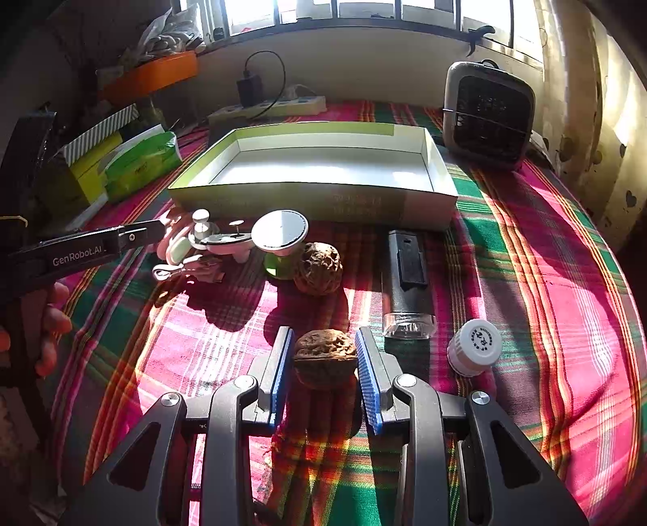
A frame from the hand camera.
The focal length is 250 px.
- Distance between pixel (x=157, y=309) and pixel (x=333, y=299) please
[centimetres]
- about 12.7 cm
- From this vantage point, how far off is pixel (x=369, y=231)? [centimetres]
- about 18.1 cm
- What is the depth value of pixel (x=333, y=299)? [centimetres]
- about 14.8 cm
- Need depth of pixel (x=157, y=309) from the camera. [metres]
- about 0.151 m
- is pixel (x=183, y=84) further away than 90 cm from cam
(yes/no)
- no
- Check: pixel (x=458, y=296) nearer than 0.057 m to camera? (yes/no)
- no
